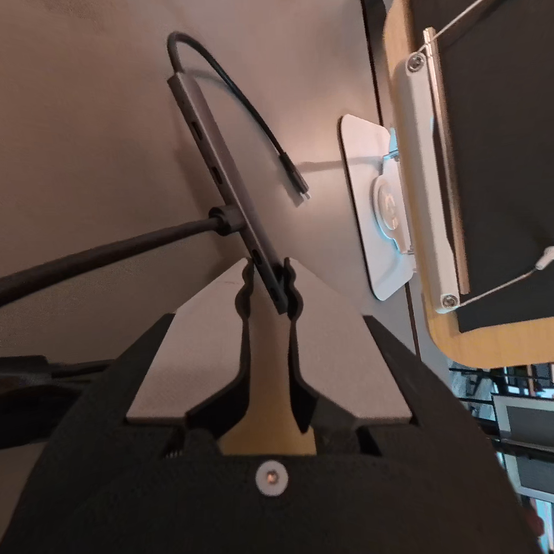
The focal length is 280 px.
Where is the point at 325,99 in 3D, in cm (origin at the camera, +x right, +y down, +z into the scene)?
(5.1, -18.8, 30.6)

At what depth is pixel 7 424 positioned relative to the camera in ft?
0.298

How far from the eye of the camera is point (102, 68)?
0.140 metres

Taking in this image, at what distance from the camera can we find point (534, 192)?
0.770ft

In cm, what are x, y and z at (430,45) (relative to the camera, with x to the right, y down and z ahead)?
(12.0, -18.1, 23.0)

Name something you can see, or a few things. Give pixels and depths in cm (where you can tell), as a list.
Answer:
- thick dark cable (82, 264)
- black sheet (513, 170): 23.5 cm
- slim grey hub (215, 170): 13.6 cm

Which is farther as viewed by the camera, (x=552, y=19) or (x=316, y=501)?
(x=552, y=19)

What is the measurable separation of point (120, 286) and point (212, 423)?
0.097 metres

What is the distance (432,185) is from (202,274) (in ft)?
0.635

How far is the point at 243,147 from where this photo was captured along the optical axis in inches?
8.17

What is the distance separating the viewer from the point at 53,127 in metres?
0.122

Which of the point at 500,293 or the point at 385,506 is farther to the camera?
the point at 500,293

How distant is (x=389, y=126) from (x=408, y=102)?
0.248m

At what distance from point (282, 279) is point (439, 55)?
0.234 meters

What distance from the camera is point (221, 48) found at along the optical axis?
202mm

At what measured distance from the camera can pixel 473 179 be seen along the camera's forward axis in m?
0.240

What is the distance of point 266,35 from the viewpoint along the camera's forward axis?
0.241 metres
